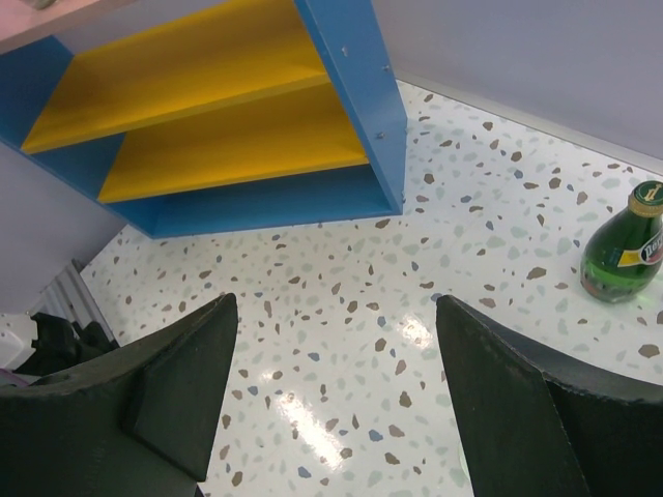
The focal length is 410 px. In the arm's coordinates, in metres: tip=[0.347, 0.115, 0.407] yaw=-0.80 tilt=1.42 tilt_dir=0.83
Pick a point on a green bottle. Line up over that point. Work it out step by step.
Green bottle: at (623, 254)
Where the gripper would land: (460, 434)
Error right in the image: about 0.182 m
Error up in the image: about 0.134 m
Image right, in the arm's axes = (cos(yaw), sin(yaw)) = (cos(-0.80), sin(-0.80)) = (0.697, -0.717)
Image up, in the arm's axes = (-sin(yaw), cos(yaw)) = (0.717, 0.697)
Move = error right * image right + error up * image up = 0.182 * (0.697, -0.717) + 0.134 * (0.717, 0.697) = (0.223, -0.037) m
Target = tip + move = (0.347, 0.115) + (0.223, -0.037) = (0.570, 0.078) m
Length of the move = sqrt(0.223^2 + (-0.037)^2) = 0.226 m
Lined up before the move (within 0.02 m)? 0.226 >= 0.02, so no
